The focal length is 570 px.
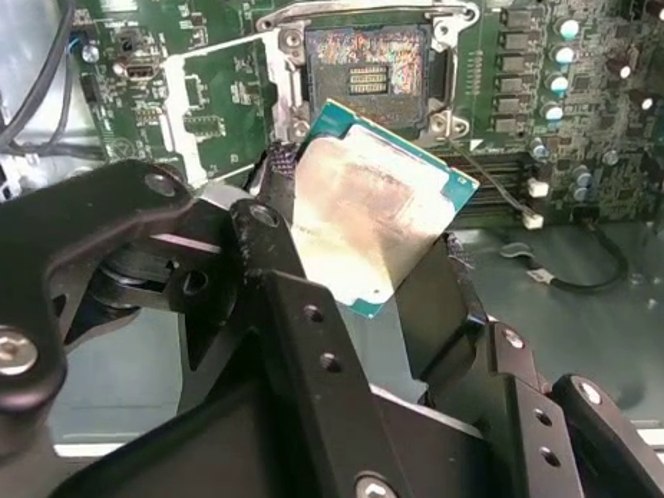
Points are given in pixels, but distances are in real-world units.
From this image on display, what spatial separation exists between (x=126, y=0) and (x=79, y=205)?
0.694 ft

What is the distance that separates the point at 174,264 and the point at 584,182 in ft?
0.861

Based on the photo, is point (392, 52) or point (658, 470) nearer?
point (658, 470)

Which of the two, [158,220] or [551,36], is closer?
[158,220]

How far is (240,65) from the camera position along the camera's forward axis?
27.7cm

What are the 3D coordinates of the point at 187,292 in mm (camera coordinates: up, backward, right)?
(-8, -107, -27)

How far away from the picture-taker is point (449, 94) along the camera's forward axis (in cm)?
28.1

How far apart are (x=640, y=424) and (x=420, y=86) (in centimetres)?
17.5

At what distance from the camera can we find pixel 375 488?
2.48 inches

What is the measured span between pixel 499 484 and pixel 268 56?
22.6cm

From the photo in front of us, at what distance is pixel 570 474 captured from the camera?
0.083 meters

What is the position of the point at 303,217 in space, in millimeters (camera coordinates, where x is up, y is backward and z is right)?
(8, -146, -7)

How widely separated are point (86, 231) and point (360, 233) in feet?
0.260

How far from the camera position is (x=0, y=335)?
0.199ft

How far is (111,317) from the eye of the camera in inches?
3.82

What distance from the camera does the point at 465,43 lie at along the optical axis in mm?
271

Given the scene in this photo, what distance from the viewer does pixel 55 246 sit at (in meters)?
0.077

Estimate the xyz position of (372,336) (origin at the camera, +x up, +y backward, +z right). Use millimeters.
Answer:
(-41, -266, 19)

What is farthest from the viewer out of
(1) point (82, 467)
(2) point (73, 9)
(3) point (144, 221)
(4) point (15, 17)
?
(4) point (15, 17)

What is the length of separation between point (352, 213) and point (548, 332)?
0.536 ft

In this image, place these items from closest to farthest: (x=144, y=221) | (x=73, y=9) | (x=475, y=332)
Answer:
(x=144, y=221)
(x=475, y=332)
(x=73, y=9)

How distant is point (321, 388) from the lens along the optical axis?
2.86 inches

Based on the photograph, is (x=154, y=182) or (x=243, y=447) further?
(x=154, y=182)
